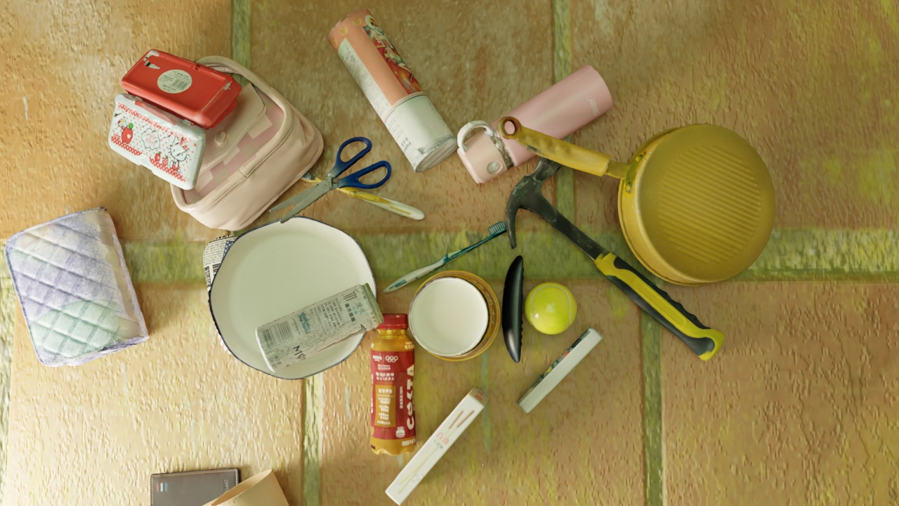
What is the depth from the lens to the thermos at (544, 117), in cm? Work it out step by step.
Edges: (461, 160), (608, 87)
Real size across the view ≈ 20.8 cm
Size in pixels = √((608 - 461)² + (160 - 87)²) = 164 px
Focal length ≈ 640 px
Distance = focal length · real size / size in pixels = 640 · 20.8 / 164 = 81.2 cm
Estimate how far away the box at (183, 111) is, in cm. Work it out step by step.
Edges: (194, 62), (140, 165)
Real size across the view ≈ 15.1 cm
Size in pixels = √((194 - 140)² + (165 - 62)²) = 116 px
Distance = focal length · real size / size in pixels = 640 · 15.1 / 116 = 83.3 cm
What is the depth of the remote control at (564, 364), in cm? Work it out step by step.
Edges: (598, 331), (521, 408)
Real size across the view ≈ 13.6 cm
Size in pixels = √((598 - 521)² + (408 - 331)²) = 109 px
Distance = focal length · real size / size in pixels = 640 · 13.6 / 109 = 79.9 cm
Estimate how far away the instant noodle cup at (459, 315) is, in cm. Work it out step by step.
Edges: (407, 317), (500, 317)
Real size across the view ≈ 11.5 cm
Size in pixels = 500 - 407 = 93 px
Distance = focal length · real size / size in pixels = 640 · 11.5 / 93 = 79.1 cm
